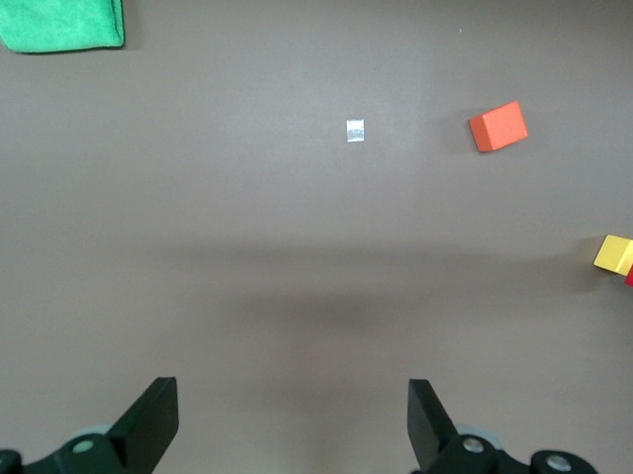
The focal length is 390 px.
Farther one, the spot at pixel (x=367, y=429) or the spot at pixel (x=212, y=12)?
spot at pixel (x=367, y=429)
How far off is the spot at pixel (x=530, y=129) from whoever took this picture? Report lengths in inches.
22.0
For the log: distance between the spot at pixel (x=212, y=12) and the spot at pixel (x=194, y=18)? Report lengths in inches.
1.0
